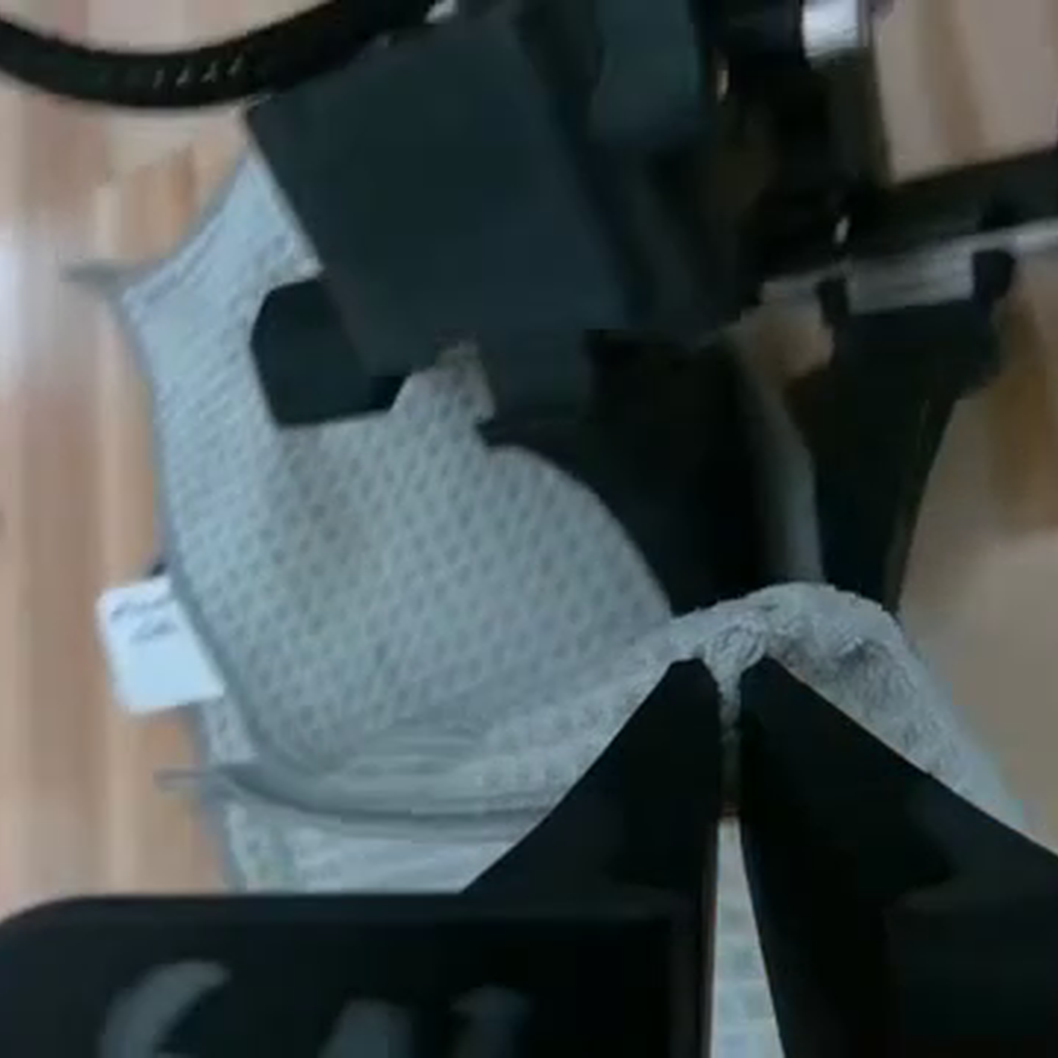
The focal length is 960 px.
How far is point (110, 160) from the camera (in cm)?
31.6
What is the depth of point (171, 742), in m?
0.271
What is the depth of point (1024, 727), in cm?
18.0
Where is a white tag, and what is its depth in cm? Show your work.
Position in the image: (163, 665)
Endpoints: (143, 583), (174, 706)
Apparent size = sqrt((174 - 143)^2 + (706 - 583)^2) = 127 px
Physical size ≈ 3.6 cm
Depth = focal length * physical size / apparent size = 960 * 3.6 / 127 = 27.2 cm
